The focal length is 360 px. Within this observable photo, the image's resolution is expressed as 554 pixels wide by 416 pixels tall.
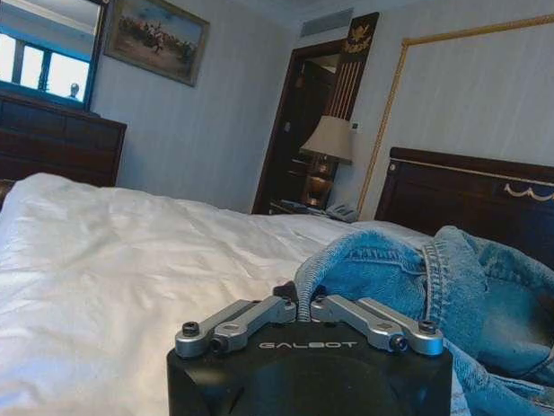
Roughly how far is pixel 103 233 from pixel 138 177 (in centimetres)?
265.4

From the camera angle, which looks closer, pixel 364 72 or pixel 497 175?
pixel 497 175

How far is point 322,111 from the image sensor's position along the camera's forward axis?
3755 mm

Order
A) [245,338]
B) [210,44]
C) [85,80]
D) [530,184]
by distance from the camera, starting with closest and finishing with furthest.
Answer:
[245,338], [530,184], [85,80], [210,44]

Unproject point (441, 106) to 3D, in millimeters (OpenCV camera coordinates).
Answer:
(1073, -663, 2298)

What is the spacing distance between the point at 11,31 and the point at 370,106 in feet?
8.852

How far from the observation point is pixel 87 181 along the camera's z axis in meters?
2.641

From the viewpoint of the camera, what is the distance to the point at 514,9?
2.012 m

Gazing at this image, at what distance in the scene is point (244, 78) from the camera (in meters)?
3.625

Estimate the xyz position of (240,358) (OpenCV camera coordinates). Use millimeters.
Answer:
(-14, 56, 131)

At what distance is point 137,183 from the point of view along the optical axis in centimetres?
329.7

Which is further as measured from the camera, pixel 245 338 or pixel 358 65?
pixel 358 65

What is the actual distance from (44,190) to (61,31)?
2317mm

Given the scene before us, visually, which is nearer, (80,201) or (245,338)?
(245,338)

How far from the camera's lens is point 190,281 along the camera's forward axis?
2.104ft

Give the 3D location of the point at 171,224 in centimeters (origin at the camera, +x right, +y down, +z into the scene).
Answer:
(-30.8, 4.8, 103.8)

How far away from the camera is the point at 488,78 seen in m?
2.076

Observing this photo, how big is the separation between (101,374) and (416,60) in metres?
2.729

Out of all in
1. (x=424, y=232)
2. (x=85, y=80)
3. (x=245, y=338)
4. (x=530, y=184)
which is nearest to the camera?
(x=245, y=338)

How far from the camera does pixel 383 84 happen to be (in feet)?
8.894

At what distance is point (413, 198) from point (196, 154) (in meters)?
2.145

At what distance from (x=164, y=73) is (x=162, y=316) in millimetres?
3134

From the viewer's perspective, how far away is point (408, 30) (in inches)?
102.26
